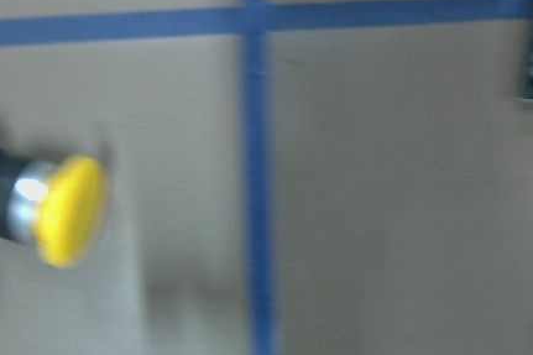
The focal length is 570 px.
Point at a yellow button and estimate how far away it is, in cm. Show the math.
Location: (71, 212)
Edges: (53, 264), (90, 159)
Apparent size = √((90 - 53)² + (264 - 159)²) = 111 px
True size ≈ 3.7 cm
Depth = focal length × true size / apparent size = 570 × 3.7 / 111 = 19.0 cm
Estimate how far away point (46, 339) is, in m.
0.220
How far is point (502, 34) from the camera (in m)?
0.225
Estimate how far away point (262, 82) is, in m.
0.219
